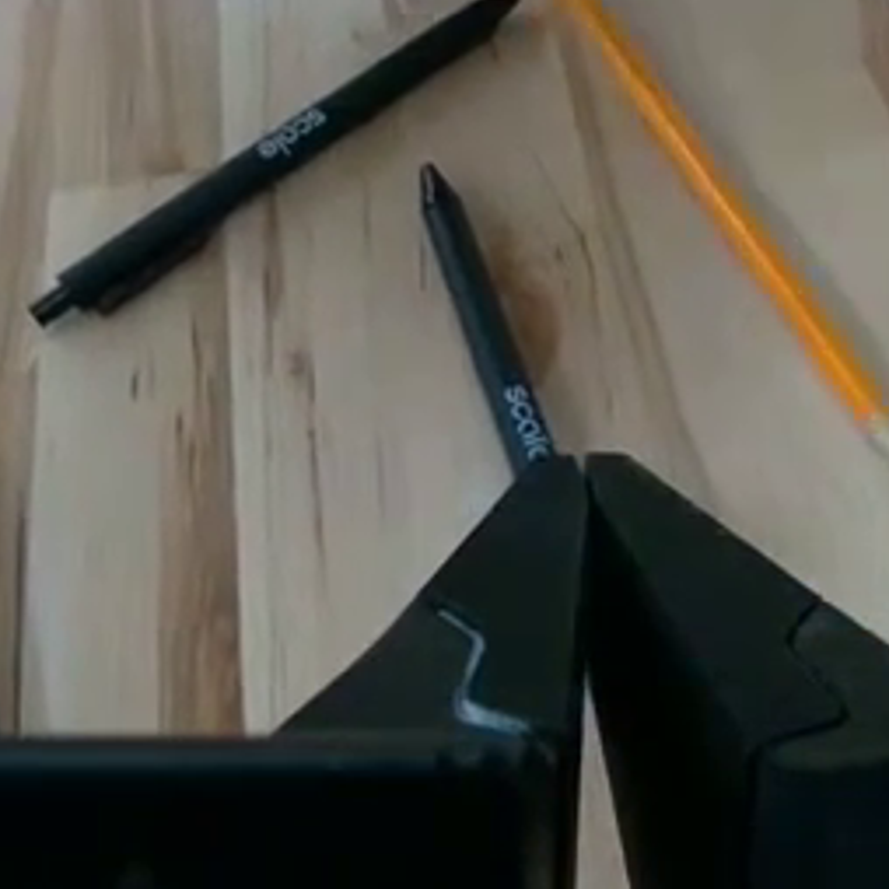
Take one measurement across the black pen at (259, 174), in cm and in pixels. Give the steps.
Actual size ≈ 14.2 cm
Edge pixels: (41, 322), (516, 1)
Size in pixels = sqrt((516 - 41)^2 + (322 - 1)^2) = 573 px
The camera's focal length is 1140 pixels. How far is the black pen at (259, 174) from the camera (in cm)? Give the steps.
Depth = focal length * actual size / size in pixels = 1140 * 14.2 / 573 = 28.3 cm
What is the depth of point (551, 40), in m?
0.29
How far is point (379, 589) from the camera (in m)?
0.23
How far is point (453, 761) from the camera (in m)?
0.04
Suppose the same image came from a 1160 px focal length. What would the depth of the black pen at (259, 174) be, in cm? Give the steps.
Depth = focal length * actual size / size in pixels = 1160 * 14.2 / 573 = 28.7 cm
